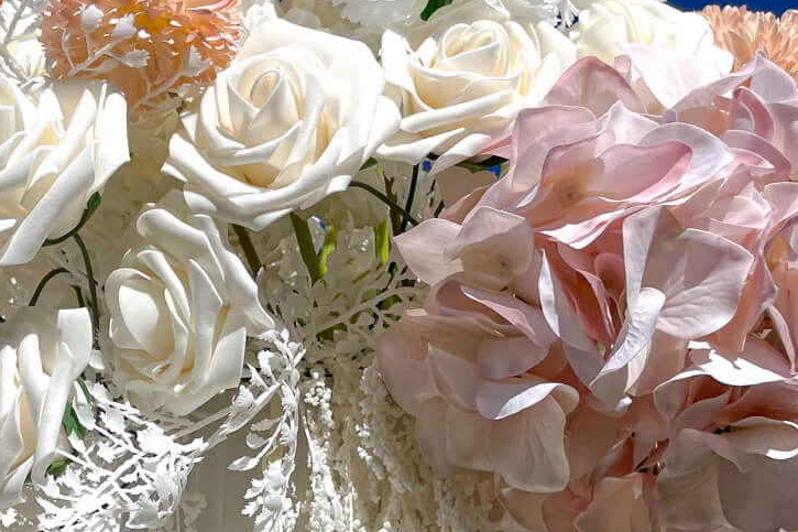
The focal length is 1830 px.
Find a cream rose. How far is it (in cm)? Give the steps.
Pixel: (281, 125)
Opposite edges: (188, 196), (373, 56)
Apparent size = sqrt((373 - 188)**2 + (196 - 56)**2) = 232 px
Physical size ~ 7.8 cm
Distance = focal length * physical size / apparent size = 1830 * 7.8 / 232 = 61.5 cm
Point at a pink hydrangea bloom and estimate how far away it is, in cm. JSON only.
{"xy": [668, 314], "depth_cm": 58.9}
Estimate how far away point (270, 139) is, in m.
0.61
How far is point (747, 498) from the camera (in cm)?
61.9
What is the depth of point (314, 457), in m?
0.65
